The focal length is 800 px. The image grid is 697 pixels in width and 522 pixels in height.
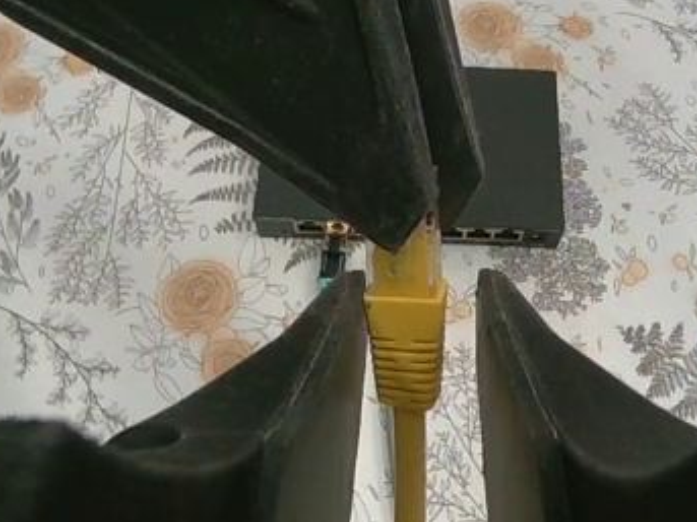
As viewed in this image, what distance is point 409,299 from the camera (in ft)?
0.430

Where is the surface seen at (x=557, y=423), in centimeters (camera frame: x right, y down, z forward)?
(2.1, 1.6, 7.8)

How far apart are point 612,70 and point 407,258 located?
38.1 centimetres

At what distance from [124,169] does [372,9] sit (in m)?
0.367

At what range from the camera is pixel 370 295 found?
0.133m

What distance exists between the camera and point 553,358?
3.90 inches

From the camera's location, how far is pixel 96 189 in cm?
45.0

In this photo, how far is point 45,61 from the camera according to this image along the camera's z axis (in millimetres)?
488

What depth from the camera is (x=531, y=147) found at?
41.6 cm

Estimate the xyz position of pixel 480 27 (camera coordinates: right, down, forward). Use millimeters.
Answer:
(82, -145, 481)

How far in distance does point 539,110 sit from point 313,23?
334mm

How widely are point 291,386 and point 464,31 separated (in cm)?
42.5

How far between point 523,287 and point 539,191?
5.0cm

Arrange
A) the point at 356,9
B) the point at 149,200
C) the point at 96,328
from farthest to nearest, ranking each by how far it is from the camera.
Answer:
the point at 149,200
the point at 96,328
the point at 356,9

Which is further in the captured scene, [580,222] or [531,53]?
[531,53]

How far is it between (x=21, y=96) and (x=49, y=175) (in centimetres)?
6.0

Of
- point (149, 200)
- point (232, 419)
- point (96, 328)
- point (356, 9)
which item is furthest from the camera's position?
point (149, 200)

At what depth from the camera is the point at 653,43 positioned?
1.537 feet

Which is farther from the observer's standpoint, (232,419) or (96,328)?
(96,328)

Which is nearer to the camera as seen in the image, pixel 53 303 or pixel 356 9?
pixel 356 9

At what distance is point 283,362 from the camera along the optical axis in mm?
100

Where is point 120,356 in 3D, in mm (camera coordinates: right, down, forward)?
(-111, 46, 410)

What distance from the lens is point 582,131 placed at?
446 millimetres
